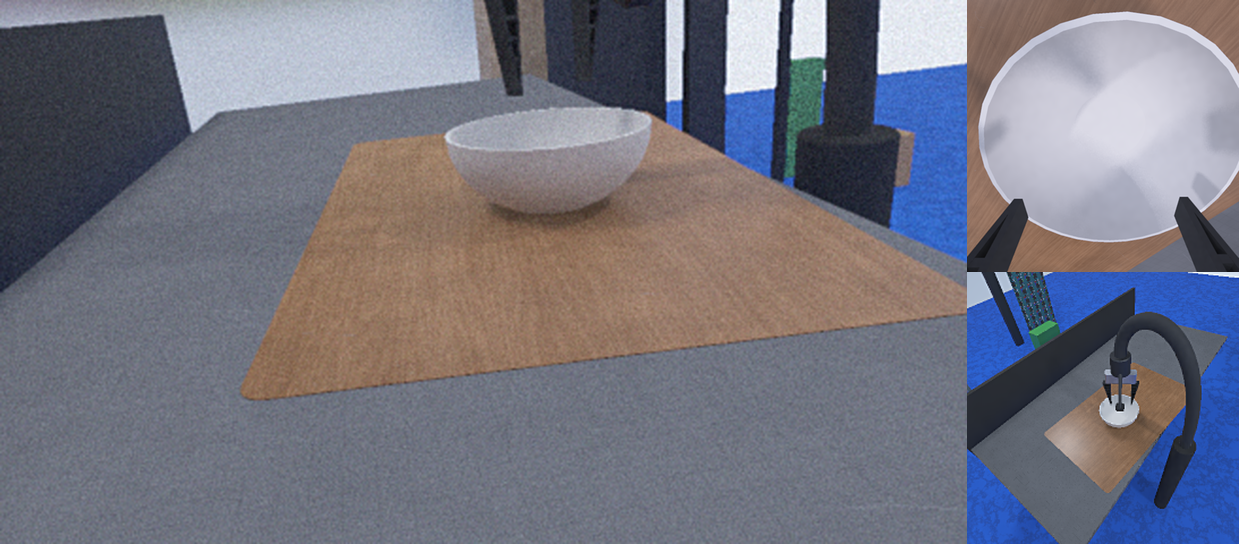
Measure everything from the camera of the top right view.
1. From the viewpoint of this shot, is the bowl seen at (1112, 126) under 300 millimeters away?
Yes
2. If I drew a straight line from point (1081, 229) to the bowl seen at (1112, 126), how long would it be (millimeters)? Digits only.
102
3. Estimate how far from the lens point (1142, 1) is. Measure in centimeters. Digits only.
13.0
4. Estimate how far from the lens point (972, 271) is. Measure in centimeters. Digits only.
6.4
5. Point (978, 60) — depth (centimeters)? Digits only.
14.7
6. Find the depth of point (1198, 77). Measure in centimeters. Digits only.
11.8
